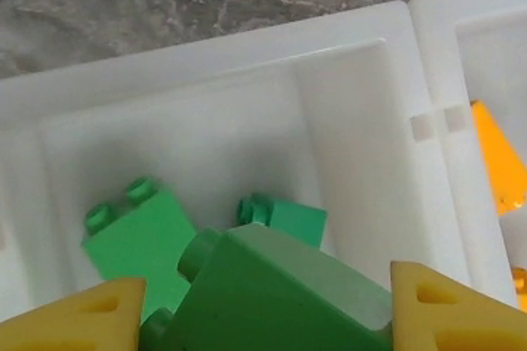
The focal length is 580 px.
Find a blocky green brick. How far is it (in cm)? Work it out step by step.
Position in the image: (298, 221)
Opposite edges: (237, 207), (323, 229)
Apparent size = sqrt((323 - 237)**2 + (229 - 207)**2) = 89 px
Physical size ~ 3.2 cm
Distance = focal length * physical size / apparent size = 580 * 3.2 / 89 = 20.9 cm
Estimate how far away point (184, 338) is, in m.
0.081
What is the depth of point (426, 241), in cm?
15.4
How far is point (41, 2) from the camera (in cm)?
21.1
